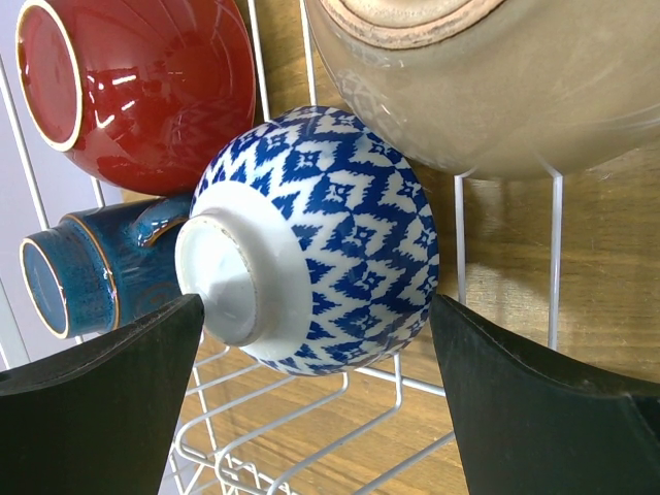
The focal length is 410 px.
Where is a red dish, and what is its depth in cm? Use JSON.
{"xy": [138, 87], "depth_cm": 15.9}
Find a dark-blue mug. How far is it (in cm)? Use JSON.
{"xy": [97, 270], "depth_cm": 18.1}
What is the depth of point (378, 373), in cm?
21.4
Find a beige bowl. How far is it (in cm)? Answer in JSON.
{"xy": [485, 88], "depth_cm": 7.8}
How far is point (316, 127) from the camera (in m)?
0.132
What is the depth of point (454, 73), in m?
0.077
